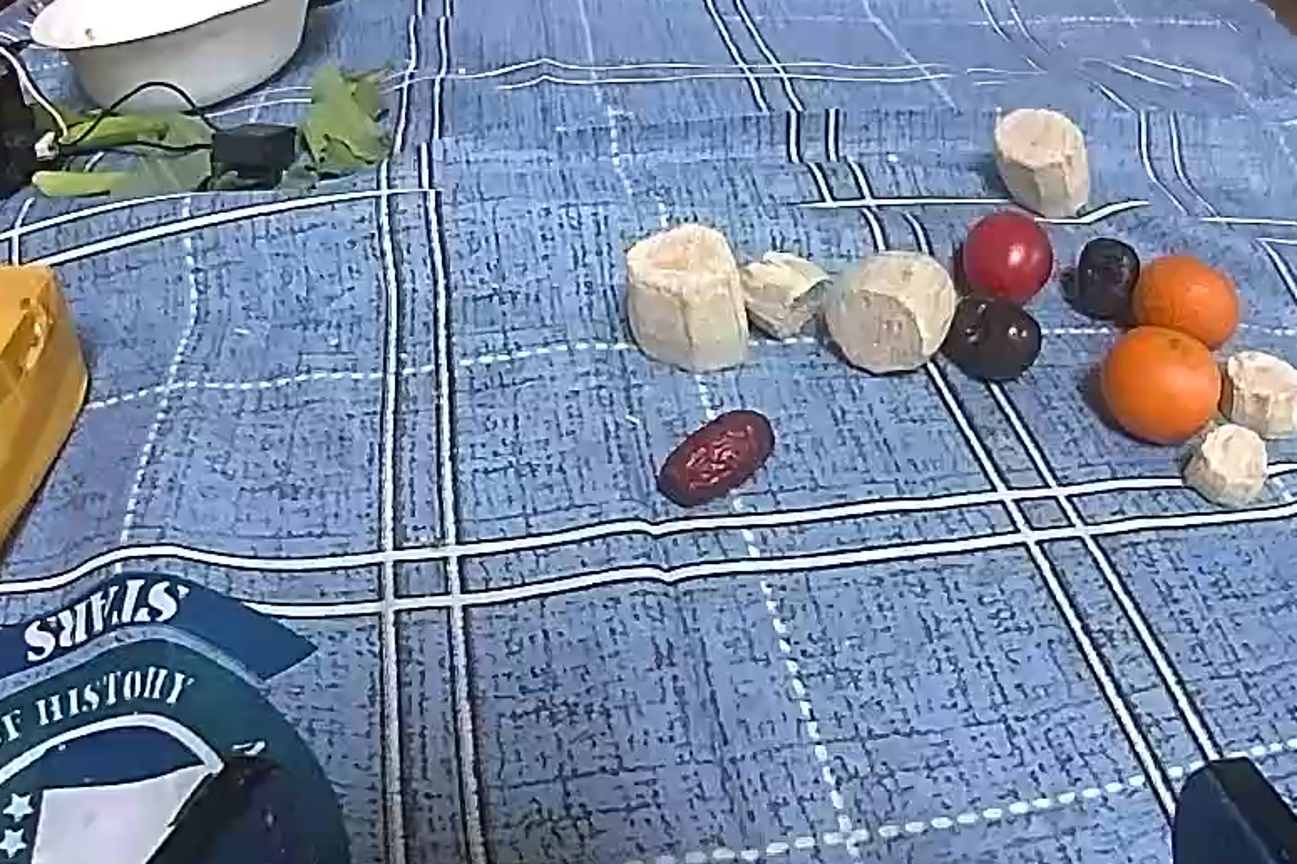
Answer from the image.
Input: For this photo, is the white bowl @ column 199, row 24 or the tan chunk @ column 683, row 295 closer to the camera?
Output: tan chunk
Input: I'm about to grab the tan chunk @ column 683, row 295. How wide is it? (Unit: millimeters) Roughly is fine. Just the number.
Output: 31
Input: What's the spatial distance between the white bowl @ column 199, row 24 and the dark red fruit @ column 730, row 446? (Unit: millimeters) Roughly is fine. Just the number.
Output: 299
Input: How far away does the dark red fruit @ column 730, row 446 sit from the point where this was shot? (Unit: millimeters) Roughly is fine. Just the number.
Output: 246
